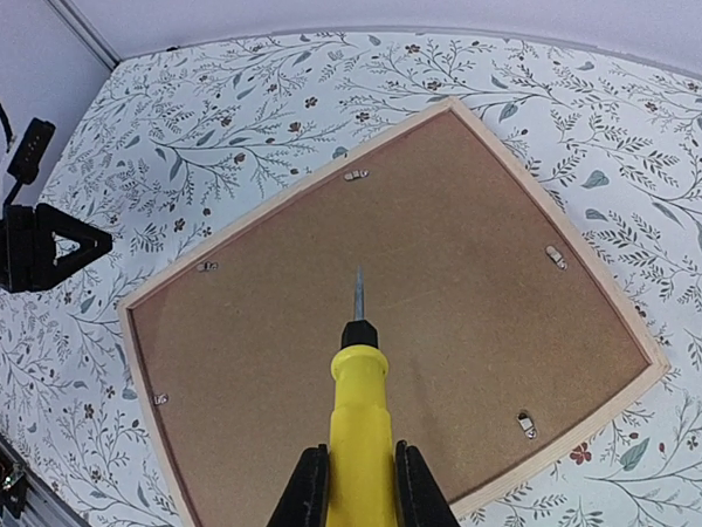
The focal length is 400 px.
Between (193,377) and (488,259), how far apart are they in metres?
0.29

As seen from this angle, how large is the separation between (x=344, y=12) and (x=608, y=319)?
1.648 ft

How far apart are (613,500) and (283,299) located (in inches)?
13.15

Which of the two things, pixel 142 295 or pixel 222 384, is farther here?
pixel 142 295

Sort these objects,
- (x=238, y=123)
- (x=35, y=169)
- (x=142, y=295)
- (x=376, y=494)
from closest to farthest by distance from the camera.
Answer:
(x=376, y=494), (x=35, y=169), (x=142, y=295), (x=238, y=123)

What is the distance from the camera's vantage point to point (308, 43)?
1.641ft

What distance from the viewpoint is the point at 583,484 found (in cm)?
24.4

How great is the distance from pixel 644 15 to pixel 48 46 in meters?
0.98

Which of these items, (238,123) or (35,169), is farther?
(238,123)

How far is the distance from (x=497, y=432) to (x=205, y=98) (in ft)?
1.77

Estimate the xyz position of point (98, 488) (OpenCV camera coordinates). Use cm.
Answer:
(-28.5, 25.5, 33.9)

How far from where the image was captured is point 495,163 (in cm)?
34.8

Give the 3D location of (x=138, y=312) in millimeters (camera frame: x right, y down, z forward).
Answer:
(-232, 53, 392)

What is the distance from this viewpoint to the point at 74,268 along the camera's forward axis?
0.27 metres

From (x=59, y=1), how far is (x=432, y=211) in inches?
31.64

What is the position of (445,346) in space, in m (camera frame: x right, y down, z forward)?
(0.074, 0.065, 0.302)

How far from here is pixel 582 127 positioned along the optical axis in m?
0.35

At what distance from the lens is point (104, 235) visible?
0.30m

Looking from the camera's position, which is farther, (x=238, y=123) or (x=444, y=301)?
(x=238, y=123)

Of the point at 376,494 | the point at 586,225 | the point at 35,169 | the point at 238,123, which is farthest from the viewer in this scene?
the point at 238,123

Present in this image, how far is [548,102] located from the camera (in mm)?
373

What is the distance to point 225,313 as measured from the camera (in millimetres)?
362

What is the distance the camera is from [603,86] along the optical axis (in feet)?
1.19
